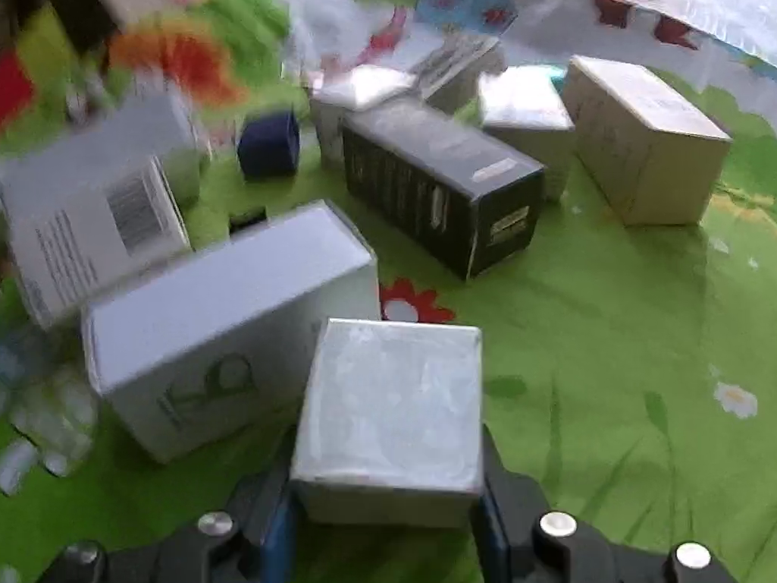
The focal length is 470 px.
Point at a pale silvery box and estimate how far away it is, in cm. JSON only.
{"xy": [393, 418], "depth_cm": 9.7}
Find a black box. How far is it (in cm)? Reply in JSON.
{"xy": [443, 190], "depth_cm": 16.1}
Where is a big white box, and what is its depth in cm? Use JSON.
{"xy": [230, 327], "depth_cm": 11.0}
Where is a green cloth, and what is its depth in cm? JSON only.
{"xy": [723, 524], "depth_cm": 10.2}
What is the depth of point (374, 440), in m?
0.095
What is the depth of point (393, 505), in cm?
9.4
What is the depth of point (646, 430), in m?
0.127
